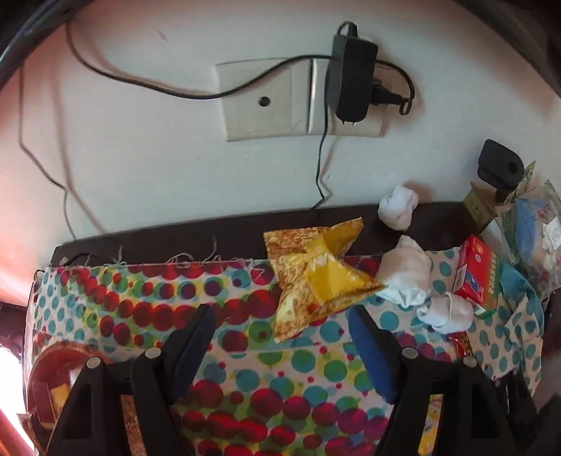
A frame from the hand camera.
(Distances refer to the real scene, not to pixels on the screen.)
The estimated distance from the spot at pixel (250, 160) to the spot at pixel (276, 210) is 9.3 cm.
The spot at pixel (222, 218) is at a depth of 31.3 cm.
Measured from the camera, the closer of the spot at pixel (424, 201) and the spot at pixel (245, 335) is the spot at pixel (245, 335).
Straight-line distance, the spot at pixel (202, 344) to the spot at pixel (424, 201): 39.1 cm.
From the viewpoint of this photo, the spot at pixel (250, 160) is 24.9 cm away.
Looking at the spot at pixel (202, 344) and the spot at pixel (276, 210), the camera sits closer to the spot at pixel (202, 344).
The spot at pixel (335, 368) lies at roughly 19.0 cm from the camera.
